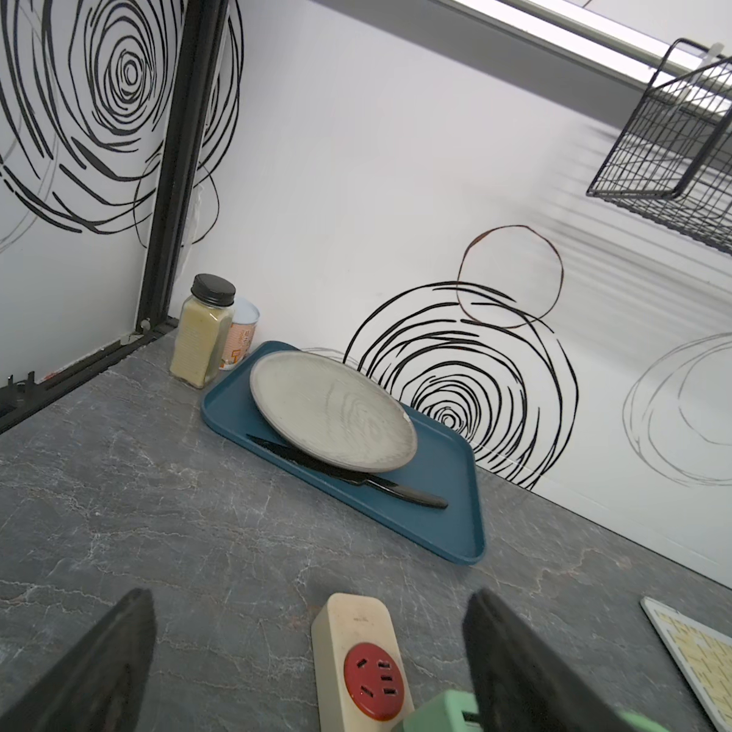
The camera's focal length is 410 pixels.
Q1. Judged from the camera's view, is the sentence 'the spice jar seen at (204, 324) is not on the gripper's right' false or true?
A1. true

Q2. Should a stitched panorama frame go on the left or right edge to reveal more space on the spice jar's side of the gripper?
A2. left

